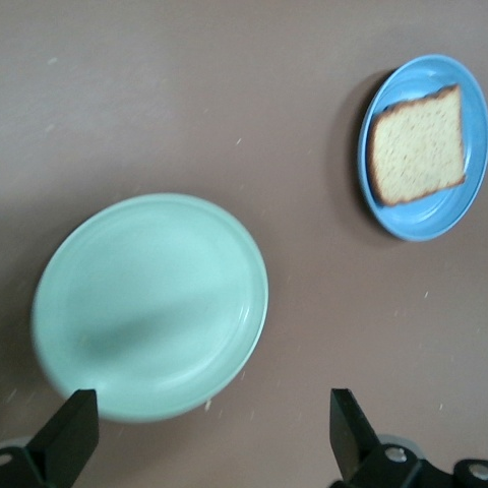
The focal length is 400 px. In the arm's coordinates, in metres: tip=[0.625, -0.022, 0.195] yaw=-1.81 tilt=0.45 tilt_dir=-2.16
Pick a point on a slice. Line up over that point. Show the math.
Slice: pixel (417, 146)
Spot straight below the gripper: (133, 272)
Gap right in the image ≈ 0.307 m
Gap up in the image ≈ 0.103 m
Image right, in the arm's axes = (cos(yaw), sin(yaw)) = (cos(-1.81), sin(-1.81)) = (-0.237, -0.972)
Image up, in the arm's axes = (-sin(yaw), cos(yaw)) = (0.972, -0.237)
Move = gap right * image right + gap up * image up = 0.307 * (-0.237, -0.972) + 0.103 * (0.972, -0.237) = (0.027, -0.323) m
Goal = tip + move = (0.625, -0.022) + (0.027, -0.323) = (0.652, -0.345) m
Length of the move = sqrt(0.027^2 + (-0.323)^2) = 0.324 m
Lined up to begin with (within 0.02 m)? 0.324 >= 0.02, so no
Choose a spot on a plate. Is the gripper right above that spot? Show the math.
Plate: pixel (425, 219)
Spot straight below the gripper: (133, 272)
Gap right in the image ≈ 0.346 m
Gap up in the image ≈ 0.019 m
Image right, in the arm's axes = (cos(yaw), sin(yaw)) = (cos(-1.81), sin(-1.81)) = (-0.237, -0.972)
Image up, in the arm's axes = (-sin(yaw), cos(yaw)) = (0.972, -0.237)
Move = gap right * image right + gap up * image up = 0.346 * (-0.237, -0.972) + 0.019 * (0.972, -0.237) = (-0.064, -0.341) m
Goal = tip + move = (0.625, -0.022) + (-0.064, -0.341) = (0.561, -0.363) m
Length of the move = sqrt((-0.064)^2 + (-0.341)^2) = 0.347 m
Lined up (within 0.02 m)? 0.347 >= 0.02, so no
